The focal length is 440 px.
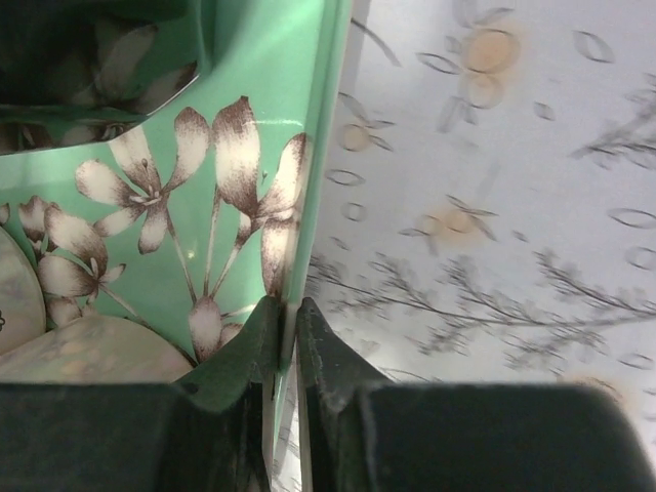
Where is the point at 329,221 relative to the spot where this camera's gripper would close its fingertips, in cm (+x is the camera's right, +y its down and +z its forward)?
(1.4, -2.8, -0.4)

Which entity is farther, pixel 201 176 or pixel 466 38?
pixel 201 176

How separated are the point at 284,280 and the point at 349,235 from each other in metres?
0.028

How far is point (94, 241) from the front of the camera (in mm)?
176

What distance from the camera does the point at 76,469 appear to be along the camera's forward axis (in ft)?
0.092

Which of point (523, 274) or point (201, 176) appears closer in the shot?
point (523, 274)

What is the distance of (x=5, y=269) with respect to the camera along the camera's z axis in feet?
0.560

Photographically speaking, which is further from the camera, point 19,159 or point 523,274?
point 19,159

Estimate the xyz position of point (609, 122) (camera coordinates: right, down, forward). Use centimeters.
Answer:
(7.1, -3.2, 11.9)

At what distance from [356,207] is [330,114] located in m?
0.030

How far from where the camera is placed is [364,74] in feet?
0.429

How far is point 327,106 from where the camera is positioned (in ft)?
0.446

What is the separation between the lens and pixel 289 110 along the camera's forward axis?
140mm

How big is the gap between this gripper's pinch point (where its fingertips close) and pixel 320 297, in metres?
0.011

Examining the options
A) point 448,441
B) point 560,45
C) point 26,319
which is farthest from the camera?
point 26,319

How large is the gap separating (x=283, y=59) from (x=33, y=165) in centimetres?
11.6

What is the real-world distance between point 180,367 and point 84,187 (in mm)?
82

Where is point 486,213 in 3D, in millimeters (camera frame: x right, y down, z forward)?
(45, -9, 132)

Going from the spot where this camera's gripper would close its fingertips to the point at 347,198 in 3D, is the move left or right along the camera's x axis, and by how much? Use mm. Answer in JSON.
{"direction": "right", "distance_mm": 20}

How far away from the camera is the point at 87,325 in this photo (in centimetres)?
17.5

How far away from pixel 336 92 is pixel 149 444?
12.1 centimetres

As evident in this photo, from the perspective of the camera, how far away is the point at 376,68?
0.130m

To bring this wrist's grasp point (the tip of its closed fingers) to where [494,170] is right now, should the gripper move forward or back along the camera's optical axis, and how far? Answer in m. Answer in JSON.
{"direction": "back", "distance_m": 0.020}

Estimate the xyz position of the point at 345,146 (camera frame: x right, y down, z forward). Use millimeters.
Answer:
(5, -31, 137)

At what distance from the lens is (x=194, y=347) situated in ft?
0.569

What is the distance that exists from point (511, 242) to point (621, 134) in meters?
0.037

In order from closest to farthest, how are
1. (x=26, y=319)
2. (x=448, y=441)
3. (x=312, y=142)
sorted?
(x=448, y=441) → (x=312, y=142) → (x=26, y=319)
